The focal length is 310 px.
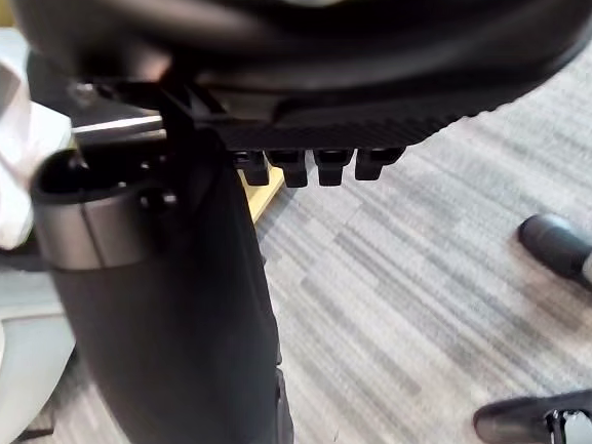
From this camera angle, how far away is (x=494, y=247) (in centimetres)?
51.4

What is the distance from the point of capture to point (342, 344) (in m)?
0.604

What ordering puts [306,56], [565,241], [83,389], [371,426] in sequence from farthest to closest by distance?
[83,389]
[371,426]
[565,241]
[306,56]

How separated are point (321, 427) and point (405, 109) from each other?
0.695 m

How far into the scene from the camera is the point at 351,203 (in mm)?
633

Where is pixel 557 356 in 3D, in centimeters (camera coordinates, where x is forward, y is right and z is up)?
(46.0, 39.9, -20.5)

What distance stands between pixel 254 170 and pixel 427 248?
517mm

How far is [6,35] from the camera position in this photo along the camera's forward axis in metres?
0.313

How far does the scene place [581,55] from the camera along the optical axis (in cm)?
49.0

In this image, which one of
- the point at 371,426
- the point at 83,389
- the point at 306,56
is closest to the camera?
the point at 306,56

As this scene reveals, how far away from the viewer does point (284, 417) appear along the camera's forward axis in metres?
0.078

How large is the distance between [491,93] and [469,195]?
56.0cm

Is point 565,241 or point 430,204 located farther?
point 430,204

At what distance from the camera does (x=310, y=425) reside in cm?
61.3

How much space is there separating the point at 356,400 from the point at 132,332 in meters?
0.641

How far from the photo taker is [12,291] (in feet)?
2.027

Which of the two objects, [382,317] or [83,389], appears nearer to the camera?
[382,317]

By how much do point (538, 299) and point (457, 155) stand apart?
270 millimetres

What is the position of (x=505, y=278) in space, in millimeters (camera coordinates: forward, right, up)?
(503, 345, -93)

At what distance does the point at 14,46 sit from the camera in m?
0.301

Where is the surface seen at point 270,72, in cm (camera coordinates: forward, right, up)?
(4.6, -0.4, 2.2)

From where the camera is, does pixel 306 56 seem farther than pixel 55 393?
No

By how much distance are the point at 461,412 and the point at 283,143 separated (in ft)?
2.029
